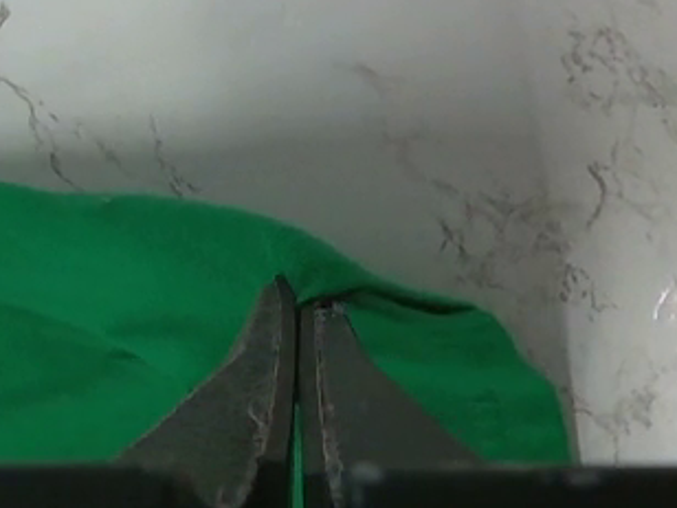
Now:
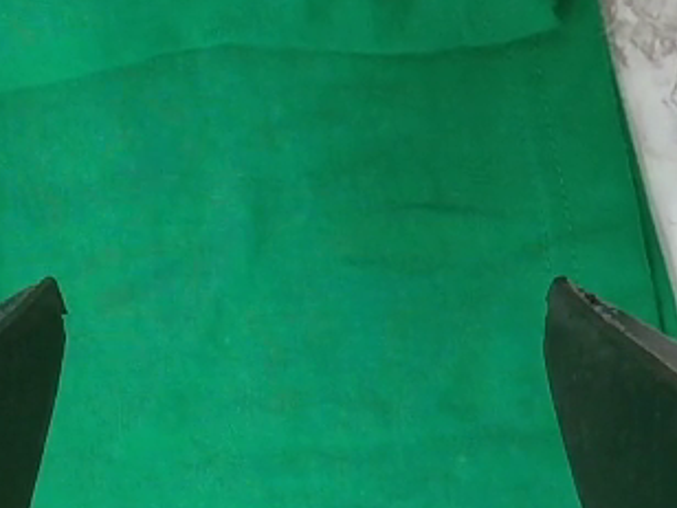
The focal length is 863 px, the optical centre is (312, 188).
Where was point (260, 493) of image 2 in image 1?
out of view
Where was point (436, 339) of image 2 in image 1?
out of view
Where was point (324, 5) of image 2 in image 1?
out of view
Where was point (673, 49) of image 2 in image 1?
out of view
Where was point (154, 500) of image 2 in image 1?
out of view
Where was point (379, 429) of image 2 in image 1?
out of view
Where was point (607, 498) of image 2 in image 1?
on the gripper
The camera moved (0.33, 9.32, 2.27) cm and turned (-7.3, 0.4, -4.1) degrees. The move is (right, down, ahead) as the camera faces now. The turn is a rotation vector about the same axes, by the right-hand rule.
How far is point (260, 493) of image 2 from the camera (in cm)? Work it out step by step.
Match in image 1: out of view, so can't triangulate
Depth ≈ 22.5 cm
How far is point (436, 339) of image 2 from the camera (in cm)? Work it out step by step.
Match in image 1: out of view, so can't triangulate
Depth ≈ 20.4 cm
